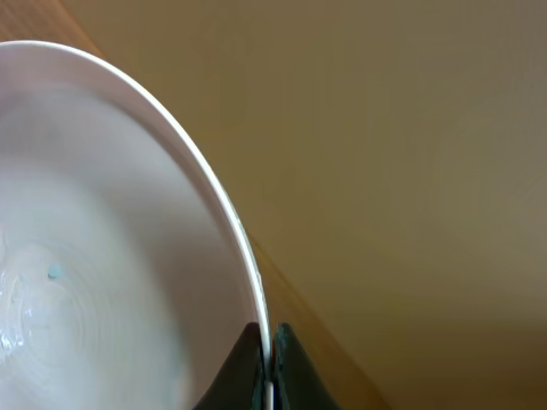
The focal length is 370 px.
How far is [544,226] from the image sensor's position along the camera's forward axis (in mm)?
495

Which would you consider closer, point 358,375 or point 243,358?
point 243,358

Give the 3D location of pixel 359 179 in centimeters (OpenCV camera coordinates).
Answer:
(11.7, -3.5, 50.6)

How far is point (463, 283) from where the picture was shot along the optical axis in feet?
1.913

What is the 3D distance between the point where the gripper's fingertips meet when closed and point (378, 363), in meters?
0.759

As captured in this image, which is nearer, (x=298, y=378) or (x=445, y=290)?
(x=298, y=378)

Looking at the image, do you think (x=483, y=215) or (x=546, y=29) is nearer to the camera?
(x=546, y=29)

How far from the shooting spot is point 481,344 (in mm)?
662

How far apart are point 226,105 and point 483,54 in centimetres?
29.7

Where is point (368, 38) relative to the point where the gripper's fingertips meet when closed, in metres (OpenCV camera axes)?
(0.104, -0.214, 0.302)

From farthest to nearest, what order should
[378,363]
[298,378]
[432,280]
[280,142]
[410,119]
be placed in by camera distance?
[378,363], [432,280], [280,142], [410,119], [298,378]

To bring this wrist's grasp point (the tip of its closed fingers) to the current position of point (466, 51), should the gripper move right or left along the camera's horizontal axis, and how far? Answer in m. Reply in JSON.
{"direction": "right", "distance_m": 0.204}

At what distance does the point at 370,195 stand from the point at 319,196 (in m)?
0.072

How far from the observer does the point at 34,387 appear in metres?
0.135

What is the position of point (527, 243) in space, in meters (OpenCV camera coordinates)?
(0.353, 0.053, 0.516)

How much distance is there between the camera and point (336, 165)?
0.501 meters

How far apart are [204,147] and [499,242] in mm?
439

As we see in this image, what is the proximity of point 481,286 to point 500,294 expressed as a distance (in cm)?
3.4

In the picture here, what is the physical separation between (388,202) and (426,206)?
2.05 inches

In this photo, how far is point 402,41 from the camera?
1.287ft

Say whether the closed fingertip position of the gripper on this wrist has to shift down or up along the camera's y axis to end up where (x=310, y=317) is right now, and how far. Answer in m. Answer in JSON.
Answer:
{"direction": "down", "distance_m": 0.176}

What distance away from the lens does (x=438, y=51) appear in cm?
39.2

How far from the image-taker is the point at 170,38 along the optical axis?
44.0 centimetres

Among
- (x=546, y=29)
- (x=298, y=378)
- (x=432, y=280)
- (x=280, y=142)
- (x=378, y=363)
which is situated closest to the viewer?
(x=298, y=378)

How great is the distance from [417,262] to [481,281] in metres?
0.103

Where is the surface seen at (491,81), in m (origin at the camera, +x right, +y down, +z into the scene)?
(0.235, -0.133, 0.399)

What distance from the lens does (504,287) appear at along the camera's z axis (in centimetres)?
57.3
